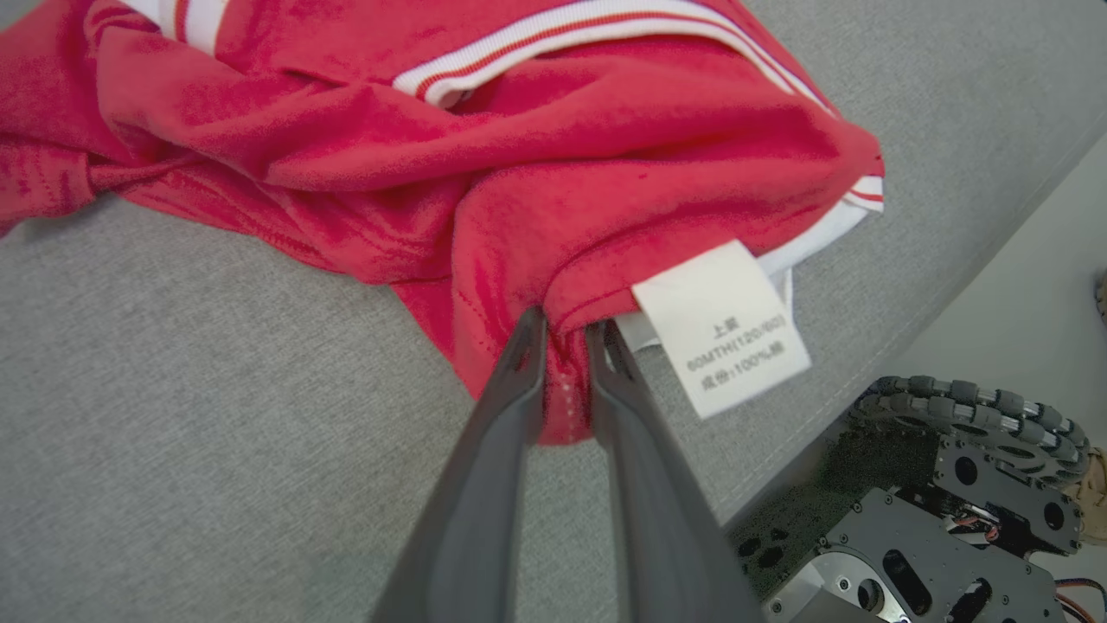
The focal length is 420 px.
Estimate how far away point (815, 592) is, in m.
0.335
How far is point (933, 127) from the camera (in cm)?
21.0
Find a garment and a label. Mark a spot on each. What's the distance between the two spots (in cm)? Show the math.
Garment: at (606, 174), depth ≈ 10.4 cm
Label: at (721, 328), depth ≈ 8.8 cm
Difference in the image plane ≈ 4.3 cm
Depth difference = 10.4 − 8.8 = 1.6 cm
Straight-line distance = √(difference in the image plane² + depth difference²) = √(4.3² + 1.6²) = 4.6 cm
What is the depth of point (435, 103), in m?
0.123
